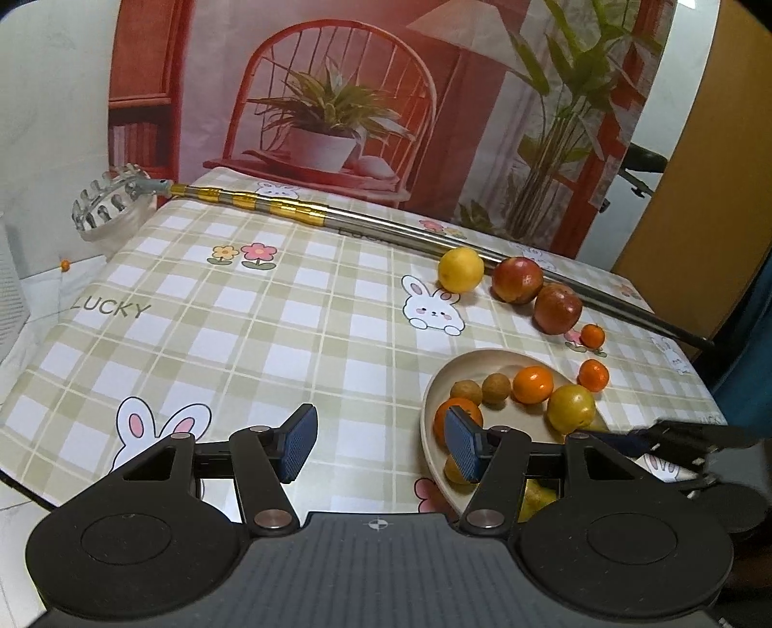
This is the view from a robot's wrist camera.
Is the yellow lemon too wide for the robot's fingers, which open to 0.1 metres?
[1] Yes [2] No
2

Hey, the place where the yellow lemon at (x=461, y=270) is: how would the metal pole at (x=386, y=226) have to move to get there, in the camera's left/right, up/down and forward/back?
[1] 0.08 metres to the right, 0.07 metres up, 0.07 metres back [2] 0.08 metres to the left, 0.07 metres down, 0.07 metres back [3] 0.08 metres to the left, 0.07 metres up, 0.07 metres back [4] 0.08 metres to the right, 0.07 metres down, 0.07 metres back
4

